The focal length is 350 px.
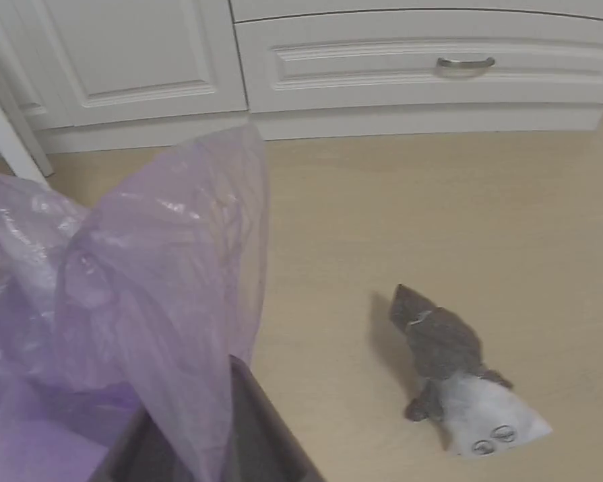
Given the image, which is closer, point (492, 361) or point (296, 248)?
point (492, 361)

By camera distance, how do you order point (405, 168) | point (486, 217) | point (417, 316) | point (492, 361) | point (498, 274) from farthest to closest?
point (405, 168) > point (486, 217) > point (498, 274) > point (492, 361) > point (417, 316)

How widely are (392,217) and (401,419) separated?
30.3 centimetres

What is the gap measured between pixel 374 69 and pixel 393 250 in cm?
30.4

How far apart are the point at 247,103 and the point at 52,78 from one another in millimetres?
411

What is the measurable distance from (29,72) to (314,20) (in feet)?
1.893

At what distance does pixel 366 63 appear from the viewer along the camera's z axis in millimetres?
564

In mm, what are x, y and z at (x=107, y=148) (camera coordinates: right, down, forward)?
(-445, -209, 706)

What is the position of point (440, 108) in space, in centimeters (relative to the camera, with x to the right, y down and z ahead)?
(28.0, -24.4, 65.5)

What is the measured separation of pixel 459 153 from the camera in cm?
67.6

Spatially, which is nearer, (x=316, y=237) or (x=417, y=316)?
(x=417, y=316)

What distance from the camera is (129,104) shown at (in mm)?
602

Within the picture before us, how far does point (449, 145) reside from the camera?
2.266 ft

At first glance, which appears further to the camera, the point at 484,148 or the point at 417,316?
the point at 484,148

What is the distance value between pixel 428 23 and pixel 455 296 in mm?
414

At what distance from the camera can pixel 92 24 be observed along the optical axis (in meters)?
0.453

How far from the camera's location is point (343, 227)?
1.889 ft

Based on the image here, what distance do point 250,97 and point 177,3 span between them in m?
0.218

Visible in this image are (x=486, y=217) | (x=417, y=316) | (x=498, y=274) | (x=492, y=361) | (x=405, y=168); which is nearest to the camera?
(x=417, y=316)

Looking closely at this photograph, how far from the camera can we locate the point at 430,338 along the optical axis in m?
0.360

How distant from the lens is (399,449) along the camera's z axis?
38.8 cm

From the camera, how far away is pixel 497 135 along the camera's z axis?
2.313 ft

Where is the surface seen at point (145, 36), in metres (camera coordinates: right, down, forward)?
(-0.255, -0.350, 0.489)
